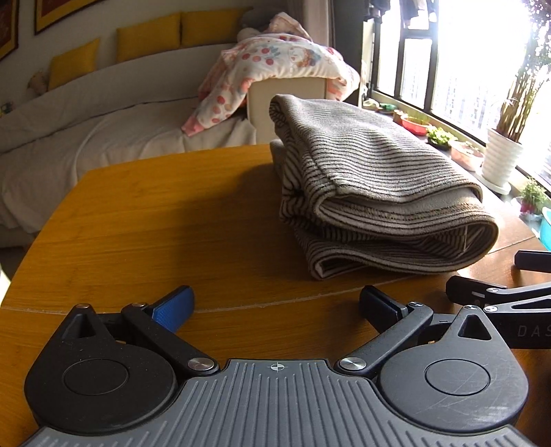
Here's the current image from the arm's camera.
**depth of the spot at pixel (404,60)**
98.1in

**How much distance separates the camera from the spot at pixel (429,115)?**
88.6in

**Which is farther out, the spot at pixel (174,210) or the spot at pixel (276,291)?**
the spot at pixel (174,210)

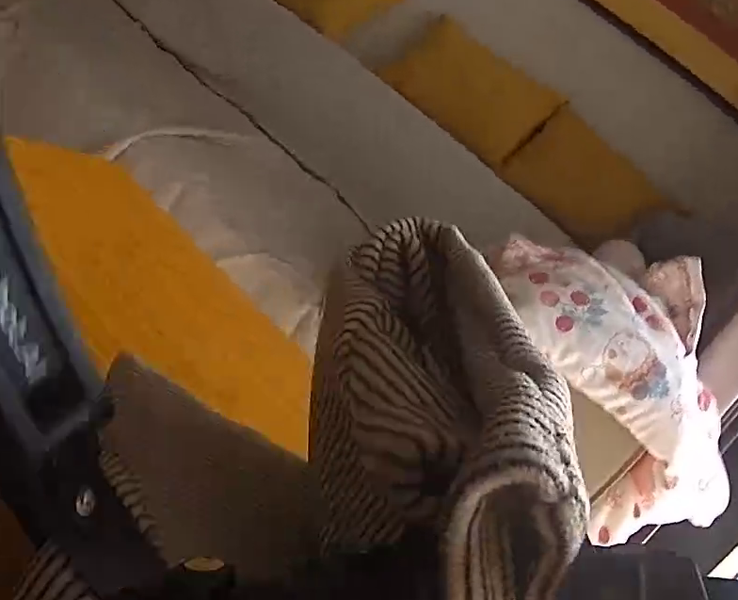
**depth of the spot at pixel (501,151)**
63.9in

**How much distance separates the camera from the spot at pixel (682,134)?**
61.7in

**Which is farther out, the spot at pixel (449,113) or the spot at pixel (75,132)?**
the spot at pixel (449,113)

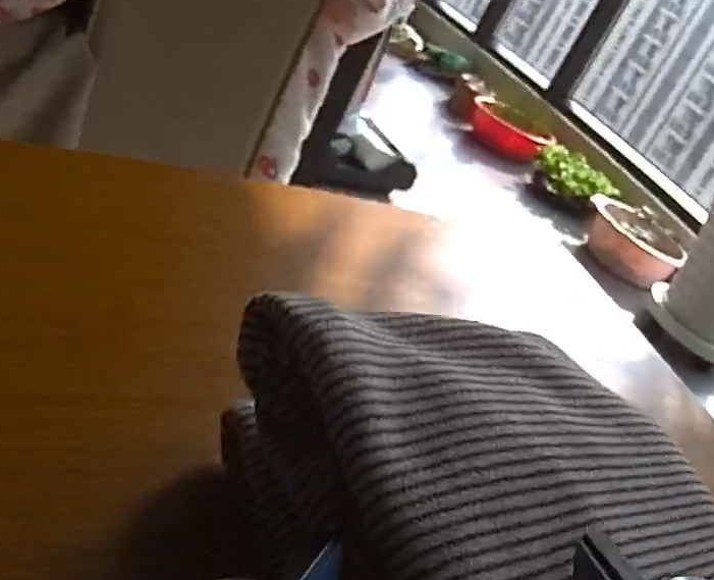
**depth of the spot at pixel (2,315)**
10.2in

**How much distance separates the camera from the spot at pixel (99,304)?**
11.3in

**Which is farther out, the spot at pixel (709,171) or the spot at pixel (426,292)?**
the spot at pixel (709,171)

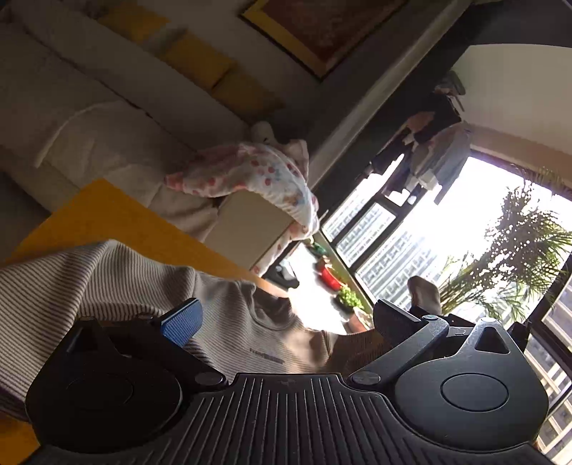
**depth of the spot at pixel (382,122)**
52.1in

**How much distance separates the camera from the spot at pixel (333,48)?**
54.7in

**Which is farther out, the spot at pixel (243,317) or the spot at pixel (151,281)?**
the spot at pixel (243,317)

